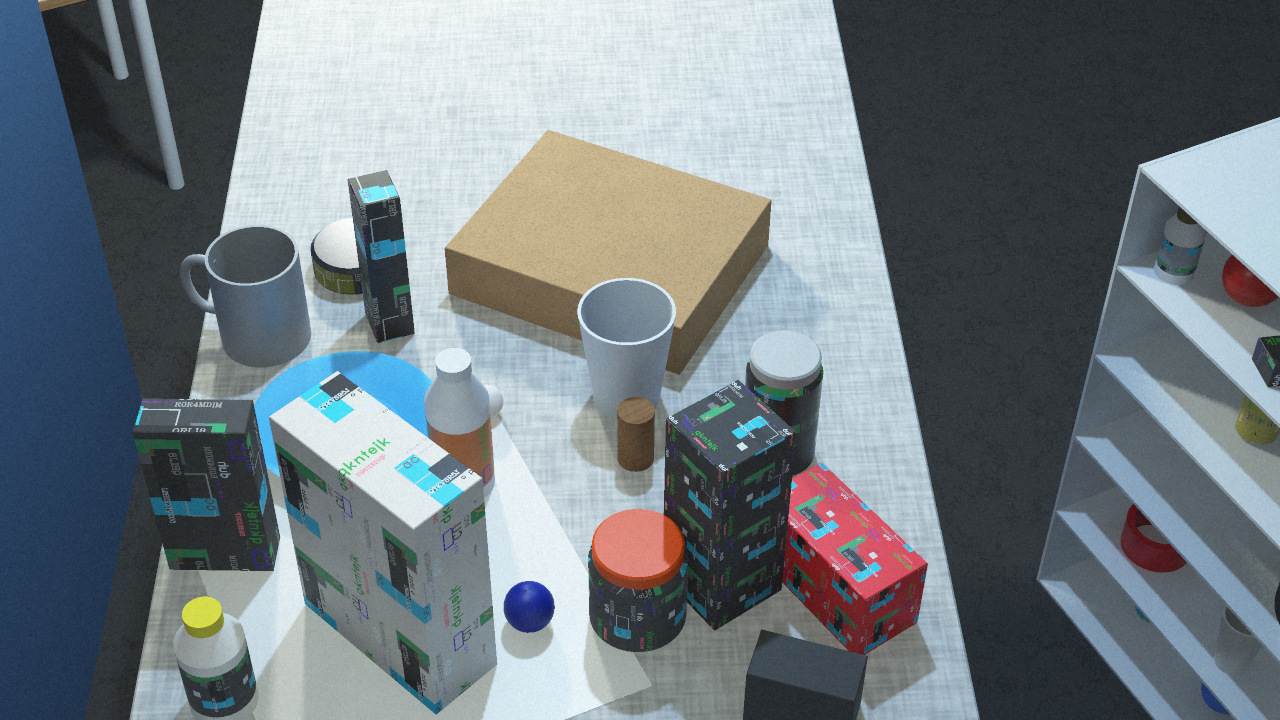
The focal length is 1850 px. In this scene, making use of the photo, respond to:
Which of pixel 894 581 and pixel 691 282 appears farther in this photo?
pixel 691 282

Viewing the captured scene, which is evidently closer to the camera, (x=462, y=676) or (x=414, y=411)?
(x=462, y=676)

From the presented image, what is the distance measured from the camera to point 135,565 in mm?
2770

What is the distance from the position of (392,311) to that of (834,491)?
0.482 metres

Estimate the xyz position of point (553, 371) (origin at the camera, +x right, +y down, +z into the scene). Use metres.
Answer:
(-0.083, 0.011, 1.767)

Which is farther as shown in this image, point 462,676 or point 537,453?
point 537,453

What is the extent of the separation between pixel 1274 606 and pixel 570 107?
3.570 ft

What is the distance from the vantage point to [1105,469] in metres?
2.493

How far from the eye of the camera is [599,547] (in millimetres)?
1486

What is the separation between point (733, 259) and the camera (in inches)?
70.99

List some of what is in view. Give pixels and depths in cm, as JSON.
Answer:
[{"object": "box", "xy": [388, 539], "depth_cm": 136.6}]

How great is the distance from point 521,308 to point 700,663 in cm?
44.4

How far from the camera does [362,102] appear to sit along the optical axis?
2070mm

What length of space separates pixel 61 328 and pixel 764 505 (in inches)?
53.70

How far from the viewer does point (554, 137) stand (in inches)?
75.83

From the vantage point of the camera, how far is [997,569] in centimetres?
277.5

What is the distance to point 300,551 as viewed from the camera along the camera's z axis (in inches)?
59.31

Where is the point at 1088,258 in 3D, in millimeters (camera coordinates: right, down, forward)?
(794, -180, 3281)
